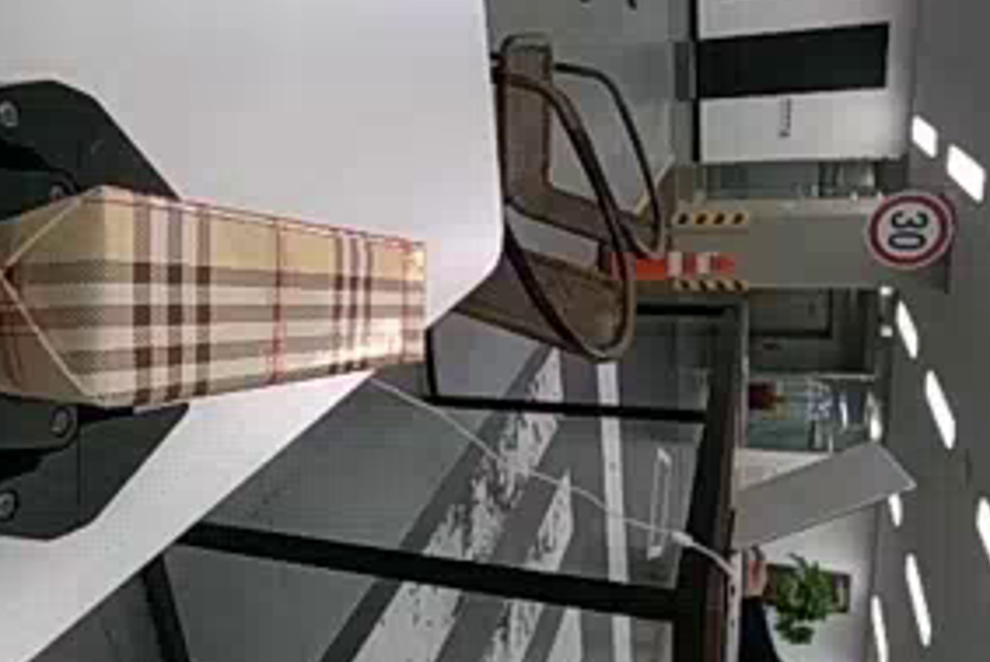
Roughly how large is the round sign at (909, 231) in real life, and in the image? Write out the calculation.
Physical size ≈ 45.5 cm
Endpoints: (869, 231), (953, 231)
Size in pixels = 953 - 869 = 84 px
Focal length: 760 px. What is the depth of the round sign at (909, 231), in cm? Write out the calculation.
Depth = focal length * physical size / size in pixels = 760 * 45.5 / 84 = 411.7 cm
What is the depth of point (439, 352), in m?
2.442
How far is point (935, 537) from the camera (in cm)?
731.3
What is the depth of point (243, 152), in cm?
30.8
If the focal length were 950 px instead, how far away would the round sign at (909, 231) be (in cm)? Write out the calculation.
Depth = focal length * physical size / size in pixels = 950 * 45.5 / 84 = 514.6 cm
